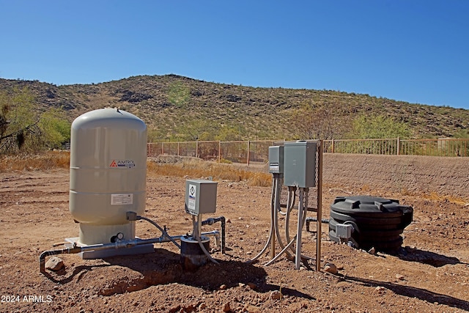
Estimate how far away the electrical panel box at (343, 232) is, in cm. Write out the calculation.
Edge pixels: (335, 231), (353, 231)
Physical size ≈ 26.7 cm
Size in the image = 353 − 335 = 18 px
Focal length ≈ 410 px
Distance = focal length × physical size / size in the image = 410 × 26.7 / 18 = 608.2 cm
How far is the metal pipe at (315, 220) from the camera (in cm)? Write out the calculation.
Edge pixels: (305, 223), (328, 223)
Physical size ≈ 39.3 cm
Size in the image = 328 − 305 = 23 px
Distance = focal length × physical size / size in the image = 410 × 39.3 / 23 = 700.6 cm
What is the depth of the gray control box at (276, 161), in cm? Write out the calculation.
Edge pixels: (275, 145), (275, 173)
Physical size ≈ 34.1 cm
Size in the image = 173 − 145 = 28 px
Distance = focal length × physical size / size in the image = 410 × 34.1 / 28 = 499.3 cm
